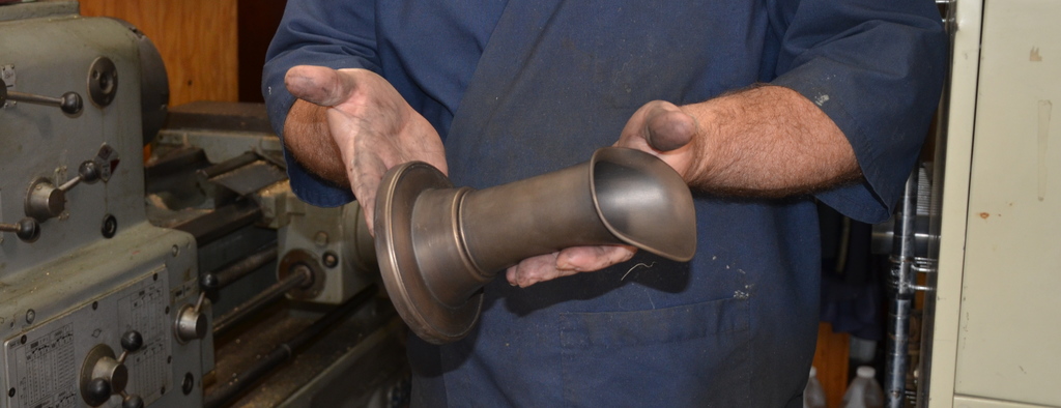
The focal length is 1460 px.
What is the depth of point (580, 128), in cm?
135.2
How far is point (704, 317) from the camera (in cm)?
135.4
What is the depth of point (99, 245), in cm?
167.2
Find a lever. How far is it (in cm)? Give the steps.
Pixel: (55, 196)
Edges: (26, 212), (117, 153)
Size in pixels = √((117 - 26)² + (212 - 153)²) = 108 px
True size ≈ 11.6 cm
Distance = focal length · true size / size in pixels = 1460 · 11.6 / 108 = 156.8 cm
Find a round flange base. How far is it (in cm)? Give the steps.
Pixel: (404, 258)
Edges: (392, 169), (438, 343)
Size in pixels = √((438 - 392)² + (343 - 169)²) = 180 px
True size ≈ 14.5 cm
Distance = focal length · true size / size in pixels = 1460 · 14.5 / 180 = 117.6 cm
